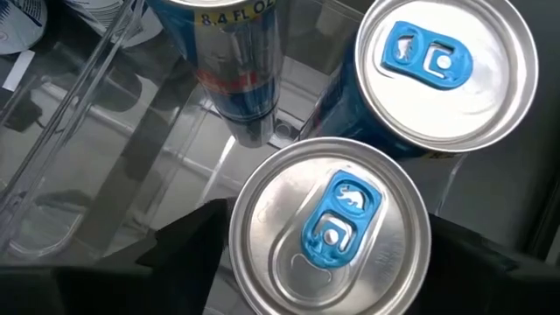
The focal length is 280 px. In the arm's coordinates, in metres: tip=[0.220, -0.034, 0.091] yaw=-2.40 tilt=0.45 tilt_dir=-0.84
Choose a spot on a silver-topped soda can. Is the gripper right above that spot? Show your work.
Silver-topped soda can: pixel (331, 239)
Spot straight below the gripper: (307, 207)
Error right in the picture ≈ 0.002 m
Error up in the picture ≈ -0.005 m
Picture right, in the arm's axes = (cos(yaw), sin(yaw)) = (cos(-2.40), sin(-2.40)) = (-0.737, -0.675)
Picture up, in the arm's axes = (-sin(yaw), cos(yaw)) = (0.675, -0.737)
Move = error right × picture right + error up × picture up = 0.002 × (-0.737, -0.675) + (-0.005) × (0.675, -0.737) = (-0.005, 0.002) m
Goal = tip + move = (0.220, -0.034) + (-0.005, 0.002) = (0.215, -0.032) m
Length of the move = √((-0.005)² + 0.002²) = 0.005 m
Lined up (within 0.02 m)? 0.005 < 0.02, so yes
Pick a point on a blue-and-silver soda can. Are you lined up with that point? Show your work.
Blue-and-silver soda can: pixel (429, 94)
Spot straight below the gripper: (307, 207)
Error right in the picture ≈ 0.032 m
Error up in the picture ≈ 0.034 m
Picture right, in the arm's axes = (cos(yaw), sin(yaw)) = (cos(-2.40), sin(-2.40)) = (-0.737, -0.675)
Picture up, in the arm's axes = (-sin(yaw), cos(yaw)) = (0.675, -0.737)
Move = error right × picture right + error up × picture up = 0.032 × (-0.737, -0.675) + 0.034 × (0.675, -0.737) = (-0.001, -0.047) m
Goal = tip + move = (0.220, -0.034) + (-0.001, -0.047) = (0.219, -0.081) m
Length of the move = √((-0.001)² + (-0.047)²) = 0.047 m
Lined up (within 0.02 m)? 0.047 ≥ 0.02, so no
